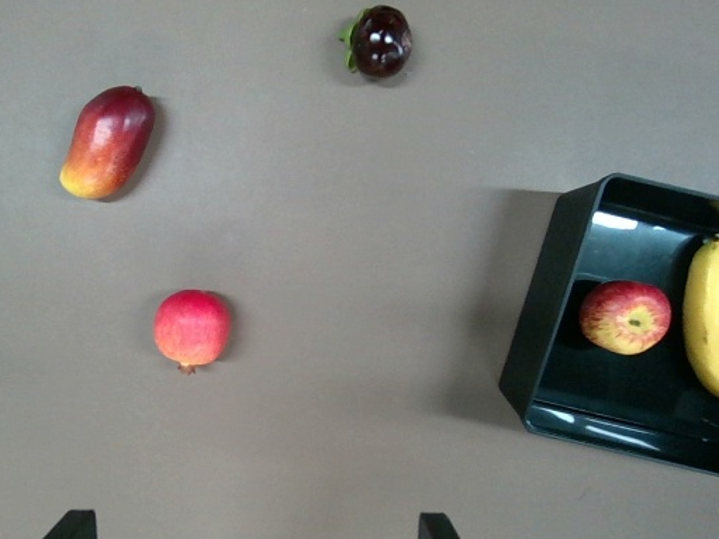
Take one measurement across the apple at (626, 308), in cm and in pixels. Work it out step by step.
True size ≈ 7.1 cm
Opposite edges: (626, 282), (626, 355)
Apparent size = 355 − 282 = 73 px
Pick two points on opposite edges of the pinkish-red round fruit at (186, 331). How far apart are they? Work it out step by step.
True size ≈ 7.5 cm
Opposite edges: (154, 331), (230, 331)
Apparent size = 230 − 154 = 76 px
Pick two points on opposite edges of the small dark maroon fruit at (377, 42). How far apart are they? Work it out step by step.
True size ≈ 5.7 cm
Opposite edges: (349, 42), (411, 42)
Apparent size = 411 − 349 = 62 px
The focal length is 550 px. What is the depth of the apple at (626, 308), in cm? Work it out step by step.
Distance from the camera = focal length × true size / apparent size = 550 × 7.1 / 73 = 53.5 cm
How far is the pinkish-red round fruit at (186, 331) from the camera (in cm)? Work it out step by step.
Distance from the camera = focal length × true size / apparent size = 550 × 7.5 / 76 = 54.3 cm
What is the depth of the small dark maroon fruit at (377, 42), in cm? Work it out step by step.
Distance from the camera = focal length × true size / apparent size = 550 × 5.7 / 62 = 50.6 cm
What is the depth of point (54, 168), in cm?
57.7
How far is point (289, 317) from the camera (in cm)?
59.9
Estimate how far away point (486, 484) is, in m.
0.629
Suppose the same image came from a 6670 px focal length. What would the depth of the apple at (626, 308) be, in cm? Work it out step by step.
Distance from the camera = focal length × true size / apparent size = 6670 × 7.1 / 73 = 648.7 cm
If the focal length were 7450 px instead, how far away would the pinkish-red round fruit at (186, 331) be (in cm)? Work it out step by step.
Distance from the camera = focal length × true size / apparent size = 7450 × 7.5 / 76 = 735.2 cm
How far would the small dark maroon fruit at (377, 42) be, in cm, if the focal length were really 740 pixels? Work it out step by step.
Distance from the camera = focal length × true size / apparent size = 740 × 5.7 / 62 = 68.0 cm
